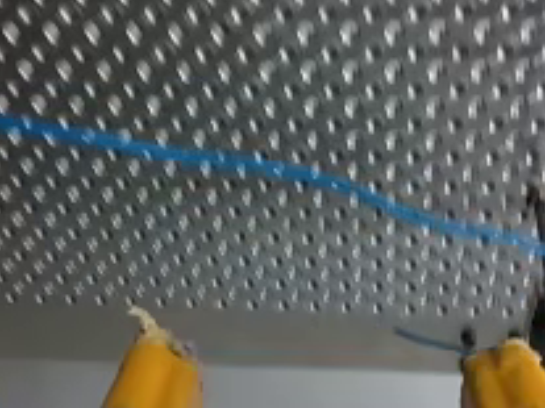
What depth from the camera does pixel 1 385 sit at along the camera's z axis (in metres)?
0.746

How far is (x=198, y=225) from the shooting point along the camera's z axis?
462mm

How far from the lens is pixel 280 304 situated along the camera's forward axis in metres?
0.504

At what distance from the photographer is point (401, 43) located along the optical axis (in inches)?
14.37

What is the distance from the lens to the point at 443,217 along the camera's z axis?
433 millimetres

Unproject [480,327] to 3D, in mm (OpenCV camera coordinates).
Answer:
(132, 78, 491)

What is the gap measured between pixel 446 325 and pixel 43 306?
265 millimetres

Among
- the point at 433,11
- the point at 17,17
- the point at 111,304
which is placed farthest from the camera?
the point at 111,304

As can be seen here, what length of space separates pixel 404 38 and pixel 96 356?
1.087 ft

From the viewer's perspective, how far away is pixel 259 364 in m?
0.548

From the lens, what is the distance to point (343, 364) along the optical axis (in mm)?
535

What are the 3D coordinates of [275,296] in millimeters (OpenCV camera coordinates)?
(2, 58, 496)

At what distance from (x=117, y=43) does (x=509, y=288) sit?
0.263 metres

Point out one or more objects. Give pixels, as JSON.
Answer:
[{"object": "thin blue cable", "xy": [156, 153]}]

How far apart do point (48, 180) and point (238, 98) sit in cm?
12.8

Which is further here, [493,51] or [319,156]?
[319,156]

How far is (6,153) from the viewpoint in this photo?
0.448 m

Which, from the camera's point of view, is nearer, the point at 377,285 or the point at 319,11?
the point at 319,11
